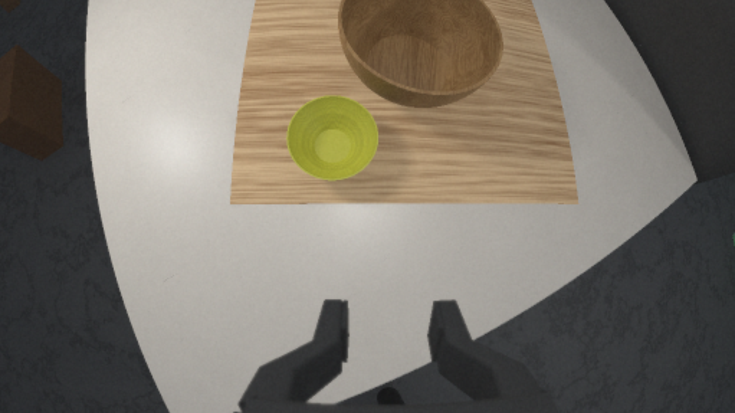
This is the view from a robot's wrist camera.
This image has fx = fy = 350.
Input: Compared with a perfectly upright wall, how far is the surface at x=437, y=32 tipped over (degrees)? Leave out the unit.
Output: 33
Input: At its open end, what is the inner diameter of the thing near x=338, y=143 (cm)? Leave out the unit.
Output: 9.1
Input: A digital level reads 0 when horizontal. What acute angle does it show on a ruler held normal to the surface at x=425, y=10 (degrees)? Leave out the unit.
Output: 26
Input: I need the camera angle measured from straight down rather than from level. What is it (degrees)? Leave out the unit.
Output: 12
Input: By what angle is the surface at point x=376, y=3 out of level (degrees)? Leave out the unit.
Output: 69
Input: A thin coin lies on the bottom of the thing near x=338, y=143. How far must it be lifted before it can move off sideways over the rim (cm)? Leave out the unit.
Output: 2.9
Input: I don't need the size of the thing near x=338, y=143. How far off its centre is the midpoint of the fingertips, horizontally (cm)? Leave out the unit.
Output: 15.6
